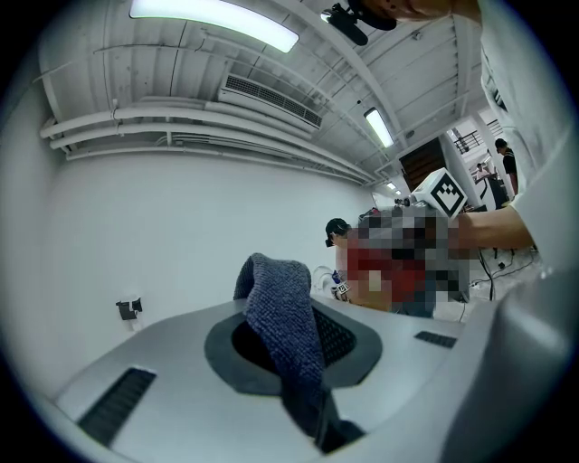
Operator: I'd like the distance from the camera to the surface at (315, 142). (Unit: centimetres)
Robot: approximately 218.9 cm
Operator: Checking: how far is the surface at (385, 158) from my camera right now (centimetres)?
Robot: approximately 288.3 cm
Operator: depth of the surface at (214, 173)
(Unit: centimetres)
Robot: approximately 136.5 cm
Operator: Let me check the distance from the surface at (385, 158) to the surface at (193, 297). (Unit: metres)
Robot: approximately 4.518 m
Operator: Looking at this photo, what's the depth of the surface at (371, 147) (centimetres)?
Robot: approximately 252.5 cm
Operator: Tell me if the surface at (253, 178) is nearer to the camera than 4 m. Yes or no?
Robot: yes
